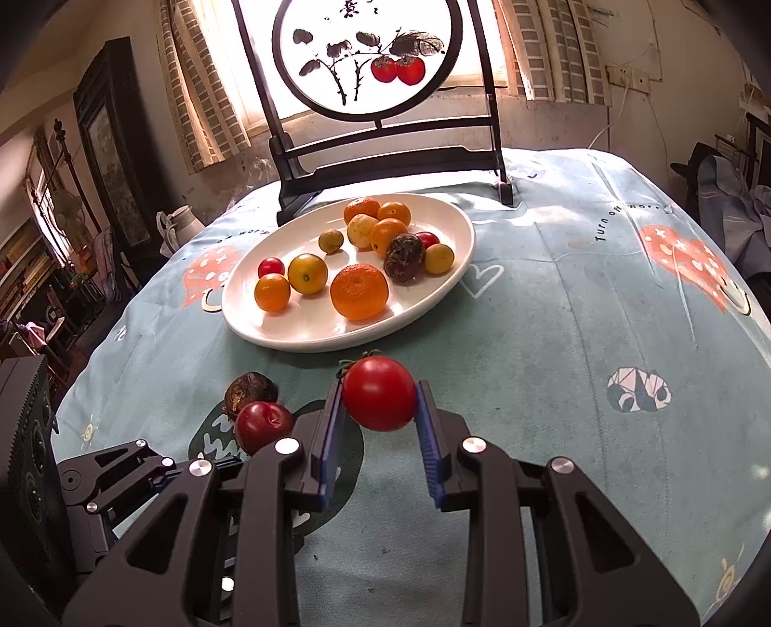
Estimate the camera-relative 3D coordinates of the white jug. Units: m. Axes: x right, y down, z forward.
(-0.729, -0.312, 0.846)

